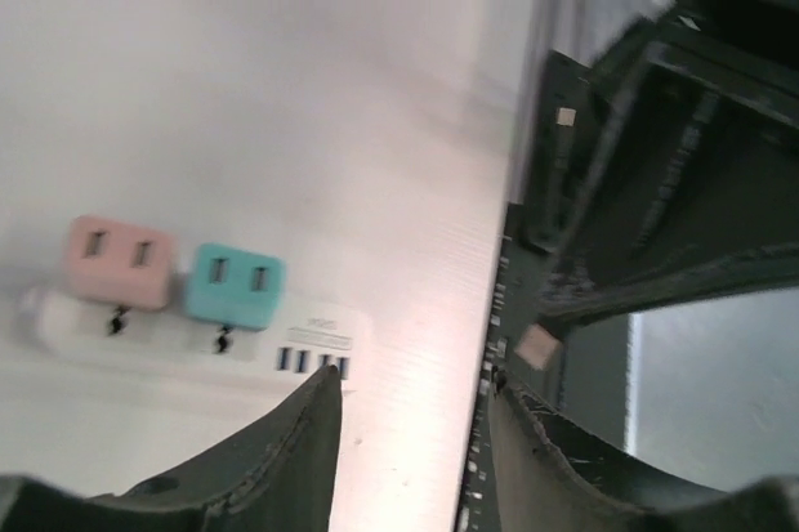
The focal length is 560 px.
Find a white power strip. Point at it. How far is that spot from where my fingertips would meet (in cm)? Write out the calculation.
Where the fingertips would meet: pixel (414, 377), depth: about 14.9 cm
White power strip: pixel (165, 344), depth: about 26.8 cm
Forward = object depth - fingertip depth = 26.8 - 14.9 = 11.9 cm
Right of the fingertips: about -12.2 cm
Down from the fingertips: about -0.2 cm
Distance = sqrt(forward^2 + right^2 + down^2) = sqrt(11.9^2 + (-12.2)^2 + (-0.2)^2) = 17.0 cm
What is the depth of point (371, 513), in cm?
31.4
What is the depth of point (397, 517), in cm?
31.9
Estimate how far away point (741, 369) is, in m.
0.472
